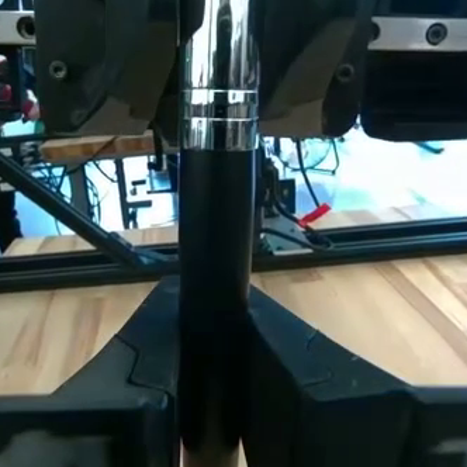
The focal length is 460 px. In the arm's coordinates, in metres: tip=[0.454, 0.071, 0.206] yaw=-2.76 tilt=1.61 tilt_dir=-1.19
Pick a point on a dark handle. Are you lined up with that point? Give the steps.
Dark handle: at (214, 296)
Where the gripper would land, going straight down: below the image
Gap right in the image ≈ 0.000 m
Gap up in the image ≈ -0.022 m, ignoring height (the point only appears above the landing spot because of the viewpoint)
Image right, in the arm's axes = (cos(yaw), sin(yaw)) = (cos(-2.76), sin(-2.76)) = (-0.928, -0.372)
Image up, in the arm's axes = (-sin(yaw), cos(yaw)) = (0.372, -0.928)
Move = gap right * image right + gap up * image up = 0.000 * (-0.928, -0.372) + (-0.022) * (0.372, -0.928) = (-0.008, 0.020) m
Goal = tip + move = (0.454, 0.071) + (-0.008, 0.020) = (0.446, 0.091) m
Distance to move = sqrt((-0.008)^2 + 0.020^2) = 0.022 m
Lined up (within 0.02 m)? 0.022 >= 0.02, so no
